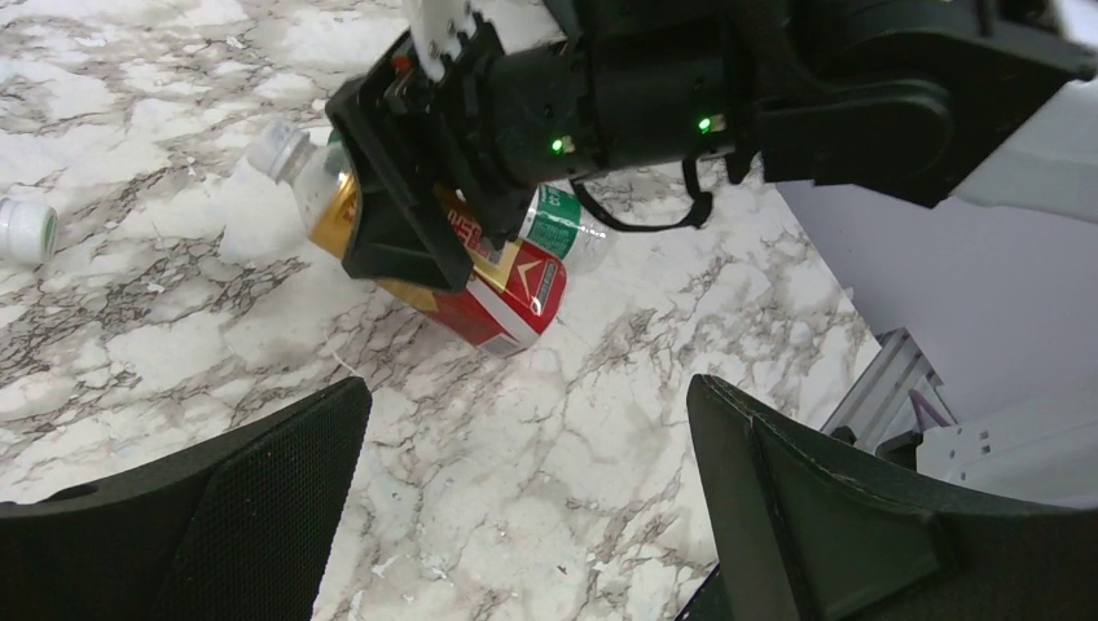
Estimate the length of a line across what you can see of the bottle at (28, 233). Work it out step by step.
True size ≈ 3.5 cm
Edges: (28, 202), (28, 264)
Size in pixels = 264 - 202 = 62 px
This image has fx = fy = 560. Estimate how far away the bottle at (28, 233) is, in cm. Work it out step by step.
Distance = focal length × true size / size in pixels = 560 × 3.5 / 62 = 31.6 cm
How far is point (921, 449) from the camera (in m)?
0.460
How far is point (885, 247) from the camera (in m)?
0.705
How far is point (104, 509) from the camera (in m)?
0.063
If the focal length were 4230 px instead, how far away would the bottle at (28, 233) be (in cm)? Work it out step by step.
Distance = focal length × true size / size in pixels = 4230 × 3.5 / 62 = 238.8 cm
